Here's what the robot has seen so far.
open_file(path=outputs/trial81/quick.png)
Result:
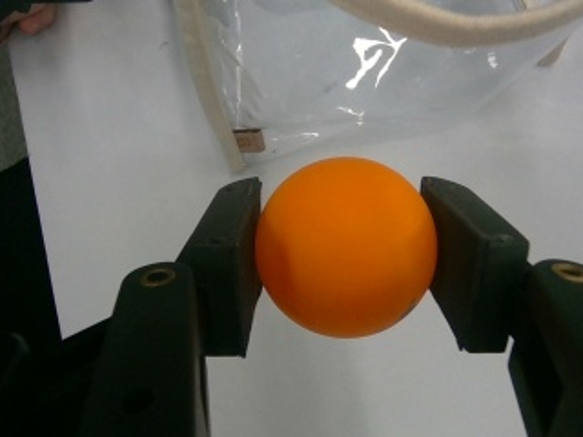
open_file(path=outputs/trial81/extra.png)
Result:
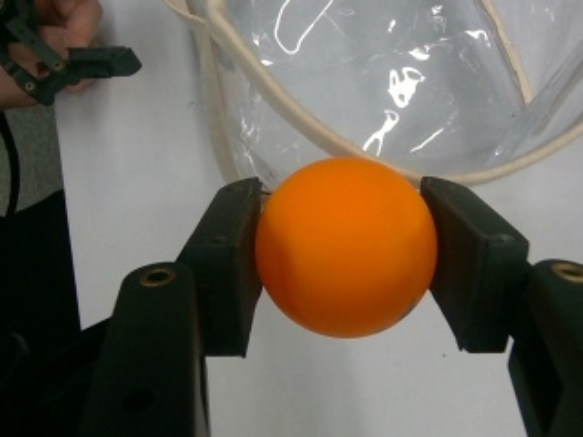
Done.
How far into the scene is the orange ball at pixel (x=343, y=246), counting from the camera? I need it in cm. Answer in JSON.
{"answer_cm": 8.6}
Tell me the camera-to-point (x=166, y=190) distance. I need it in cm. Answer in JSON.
{"answer_cm": 34.4}
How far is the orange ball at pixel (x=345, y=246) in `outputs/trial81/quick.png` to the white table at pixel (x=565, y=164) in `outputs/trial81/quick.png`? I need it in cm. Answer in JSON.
{"answer_cm": 25.3}
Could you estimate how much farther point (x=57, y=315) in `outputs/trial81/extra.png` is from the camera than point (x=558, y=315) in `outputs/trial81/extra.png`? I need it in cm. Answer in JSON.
{"answer_cm": 39.1}
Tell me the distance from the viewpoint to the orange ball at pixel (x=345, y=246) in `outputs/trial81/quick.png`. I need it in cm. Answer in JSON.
{"answer_cm": 8.6}
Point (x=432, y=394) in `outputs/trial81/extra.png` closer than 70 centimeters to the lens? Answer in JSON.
{"answer": true}
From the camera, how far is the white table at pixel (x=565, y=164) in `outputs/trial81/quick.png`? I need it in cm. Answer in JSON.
{"answer_cm": 26.2}
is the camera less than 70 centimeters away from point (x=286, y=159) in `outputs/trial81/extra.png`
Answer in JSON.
{"answer": true}
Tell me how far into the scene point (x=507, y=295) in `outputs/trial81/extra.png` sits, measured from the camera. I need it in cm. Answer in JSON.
{"answer_cm": 7.7}
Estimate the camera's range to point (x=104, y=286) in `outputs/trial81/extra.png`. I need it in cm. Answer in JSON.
{"answer_cm": 34.1}
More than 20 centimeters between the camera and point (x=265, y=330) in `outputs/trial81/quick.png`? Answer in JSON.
{"answer": true}
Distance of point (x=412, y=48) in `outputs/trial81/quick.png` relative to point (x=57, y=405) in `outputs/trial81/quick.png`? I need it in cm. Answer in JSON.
{"answer_cm": 29.5}
